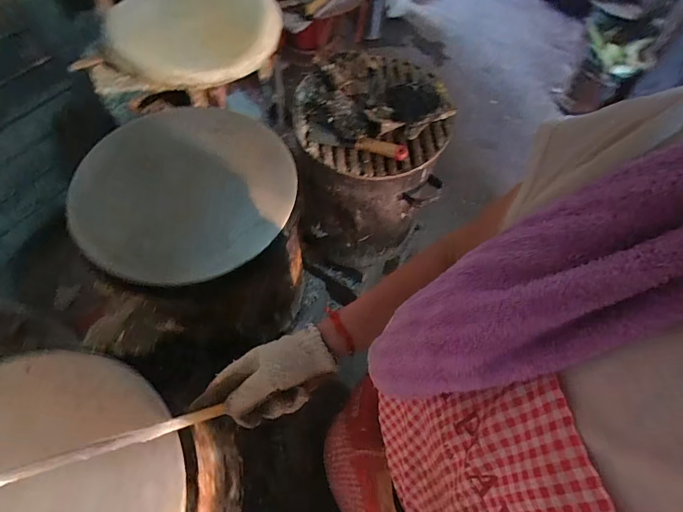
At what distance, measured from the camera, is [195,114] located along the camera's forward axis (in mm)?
701

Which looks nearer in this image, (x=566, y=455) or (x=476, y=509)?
(x=566, y=455)

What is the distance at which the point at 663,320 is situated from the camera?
160mm

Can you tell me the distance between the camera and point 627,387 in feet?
0.559

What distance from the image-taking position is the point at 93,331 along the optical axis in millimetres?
1318

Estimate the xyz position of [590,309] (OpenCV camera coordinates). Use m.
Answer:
(0.116, 0.025, 0.176)

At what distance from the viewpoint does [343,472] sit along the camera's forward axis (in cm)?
60.2

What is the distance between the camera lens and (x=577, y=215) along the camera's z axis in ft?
0.627

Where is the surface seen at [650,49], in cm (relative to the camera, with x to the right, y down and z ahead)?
(170.5, -113.6, 208.0)

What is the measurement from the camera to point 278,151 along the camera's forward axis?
737mm

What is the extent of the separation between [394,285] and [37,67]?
1461 millimetres

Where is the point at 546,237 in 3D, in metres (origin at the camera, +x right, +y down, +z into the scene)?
(0.109, -0.010, 0.201)

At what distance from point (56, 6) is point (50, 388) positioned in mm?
1410

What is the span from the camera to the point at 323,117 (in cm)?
88.3

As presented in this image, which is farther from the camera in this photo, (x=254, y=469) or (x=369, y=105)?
(x=254, y=469)

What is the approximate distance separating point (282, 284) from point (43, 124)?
3.772ft

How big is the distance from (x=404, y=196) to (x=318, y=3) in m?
1.065

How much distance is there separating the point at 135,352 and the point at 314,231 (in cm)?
60.4

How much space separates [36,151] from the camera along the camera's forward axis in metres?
1.371

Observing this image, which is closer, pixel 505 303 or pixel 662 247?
pixel 662 247

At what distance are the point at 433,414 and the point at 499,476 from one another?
0.205ft

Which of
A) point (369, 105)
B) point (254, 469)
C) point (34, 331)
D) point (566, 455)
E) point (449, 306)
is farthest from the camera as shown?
point (34, 331)

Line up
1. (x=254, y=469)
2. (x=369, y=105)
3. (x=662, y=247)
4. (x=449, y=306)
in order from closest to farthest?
(x=662, y=247), (x=449, y=306), (x=369, y=105), (x=254, y=469)
